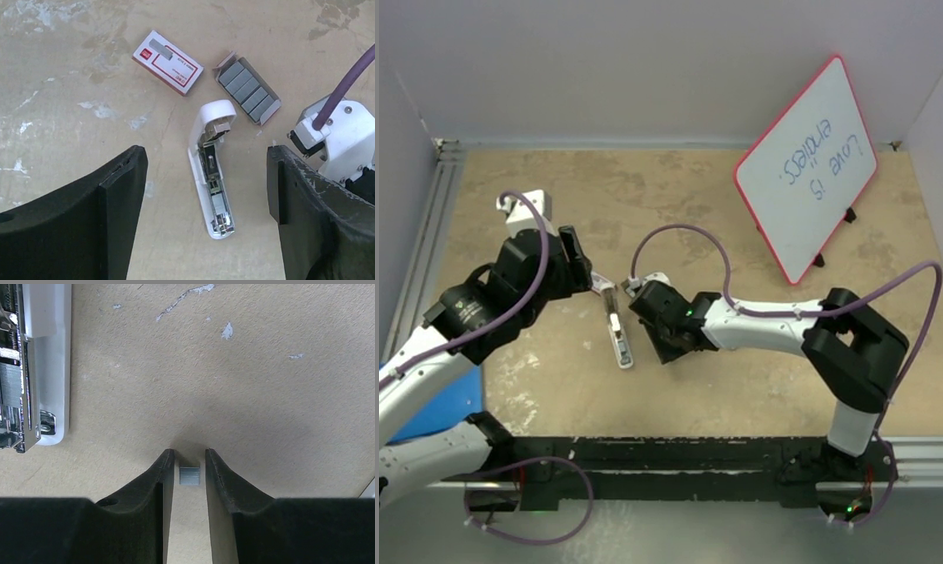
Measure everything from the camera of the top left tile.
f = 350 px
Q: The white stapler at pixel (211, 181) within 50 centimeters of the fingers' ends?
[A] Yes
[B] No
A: [A]
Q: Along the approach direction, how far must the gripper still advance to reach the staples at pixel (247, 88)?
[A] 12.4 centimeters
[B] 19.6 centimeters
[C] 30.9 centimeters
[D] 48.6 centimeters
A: [B]
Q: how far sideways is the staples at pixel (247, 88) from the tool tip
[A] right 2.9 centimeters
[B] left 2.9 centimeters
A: [A]
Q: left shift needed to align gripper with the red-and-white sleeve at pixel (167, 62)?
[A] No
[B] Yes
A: [B]
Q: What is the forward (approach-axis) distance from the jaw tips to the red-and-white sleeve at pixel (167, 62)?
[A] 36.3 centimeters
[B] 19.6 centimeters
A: [B]
